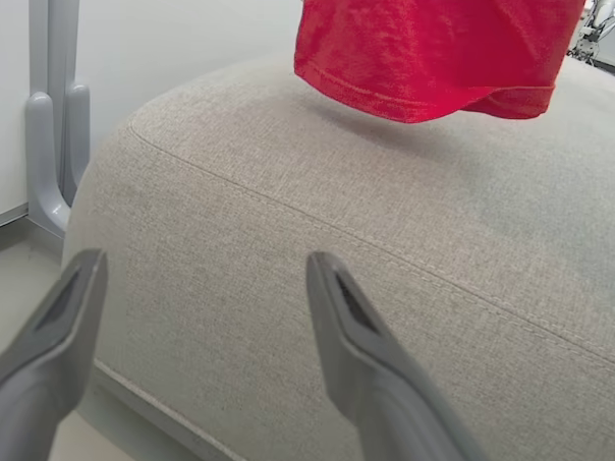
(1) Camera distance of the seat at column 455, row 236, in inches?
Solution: Approximately 13.2 in.
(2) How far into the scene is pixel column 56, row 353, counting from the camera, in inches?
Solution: 2.6 in from the camera.
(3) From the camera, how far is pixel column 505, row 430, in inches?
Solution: The depth is 12.1 in.
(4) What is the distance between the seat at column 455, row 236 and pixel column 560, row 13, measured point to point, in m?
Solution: I get 0.149 m.
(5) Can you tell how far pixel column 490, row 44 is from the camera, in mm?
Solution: Somewhere near 355 mm.
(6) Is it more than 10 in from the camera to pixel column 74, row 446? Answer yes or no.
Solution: Yes.
